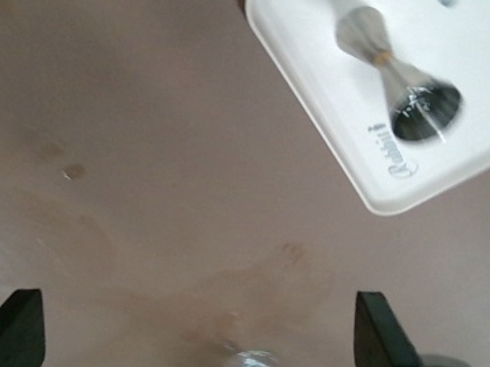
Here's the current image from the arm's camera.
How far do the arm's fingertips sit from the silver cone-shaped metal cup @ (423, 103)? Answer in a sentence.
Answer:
The gap from the gripper tips to the silver cone-shaped metal cup @ (423, 103) is around 21.0 cm.
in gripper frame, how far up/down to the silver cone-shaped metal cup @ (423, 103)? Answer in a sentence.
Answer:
In gripper coordinates, the vertical correction needed to align with the silver cone-shaped metal cup @ (423, 103) is 6.1 cm up.
